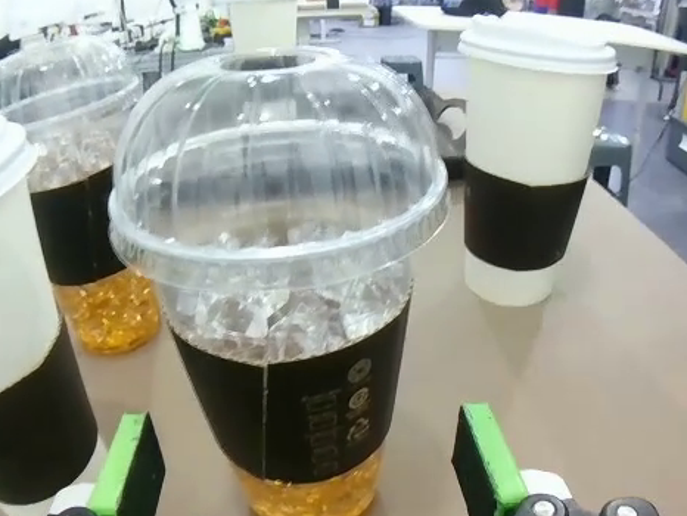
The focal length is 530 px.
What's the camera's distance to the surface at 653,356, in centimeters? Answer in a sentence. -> The distance between the lens and the surface at 653,356 is 27.8 cm.
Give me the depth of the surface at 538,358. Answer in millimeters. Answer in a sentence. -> Seen from the camera, the surface at 538,358 lies at a depth of 285 mm.
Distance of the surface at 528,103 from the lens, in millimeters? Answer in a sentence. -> Looking through the camera, the surface at 528,103 is about 251 mm away.
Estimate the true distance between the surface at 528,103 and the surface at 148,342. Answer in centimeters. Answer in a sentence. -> The real-world distance between the surface at 528,103 and the surface at 148,342 is approximately 25.5 cm.
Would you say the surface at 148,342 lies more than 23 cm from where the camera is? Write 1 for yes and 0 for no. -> 1
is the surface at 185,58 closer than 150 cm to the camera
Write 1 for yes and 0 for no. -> 0
